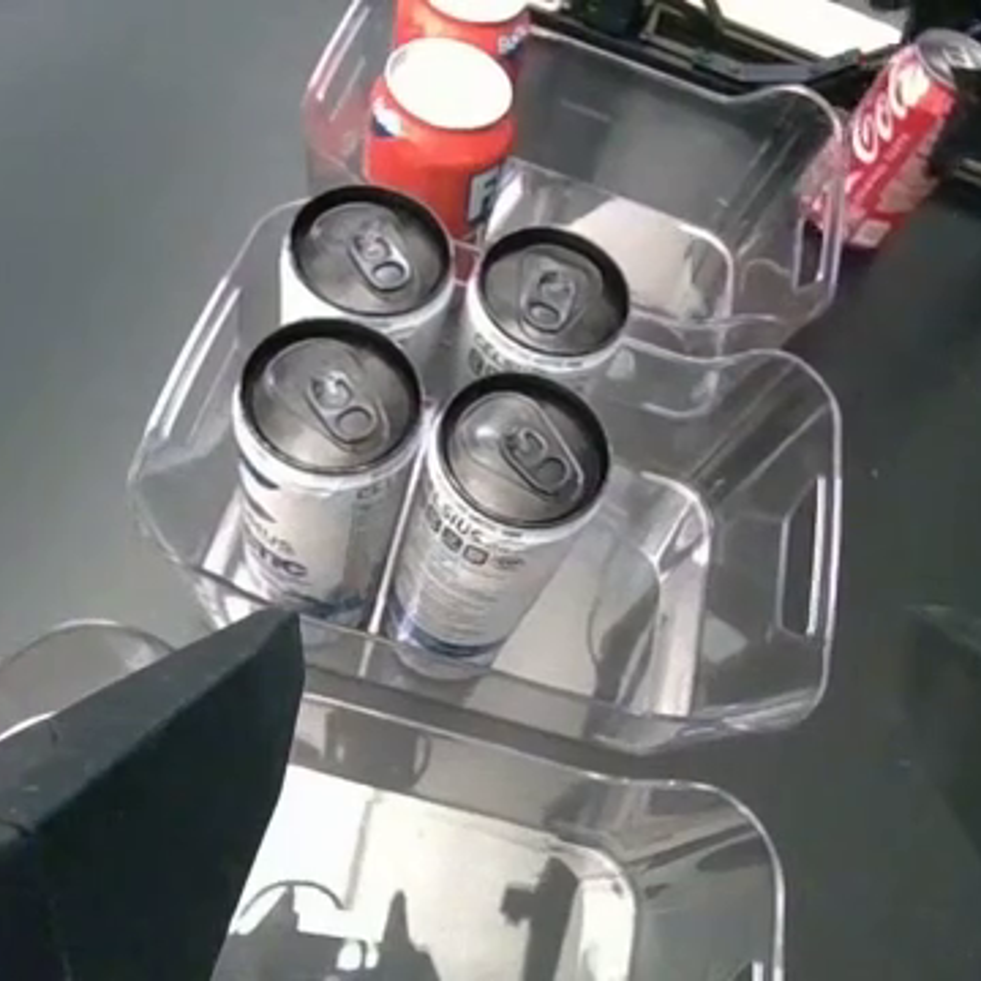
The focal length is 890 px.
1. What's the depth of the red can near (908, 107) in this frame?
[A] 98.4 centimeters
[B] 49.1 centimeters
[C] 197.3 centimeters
B
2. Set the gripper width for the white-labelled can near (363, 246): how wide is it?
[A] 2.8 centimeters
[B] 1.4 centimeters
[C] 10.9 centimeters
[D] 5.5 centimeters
D
